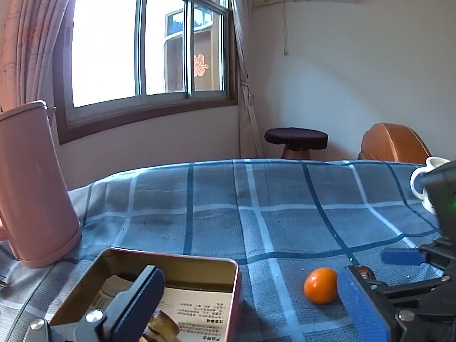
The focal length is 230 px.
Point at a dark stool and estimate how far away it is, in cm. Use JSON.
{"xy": [298, 140], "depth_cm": 194.1}
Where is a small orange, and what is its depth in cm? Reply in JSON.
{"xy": [321, 282], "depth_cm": 19.5}
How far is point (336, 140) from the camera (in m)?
2.285
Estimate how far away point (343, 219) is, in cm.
34.1
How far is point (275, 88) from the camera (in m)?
2.281
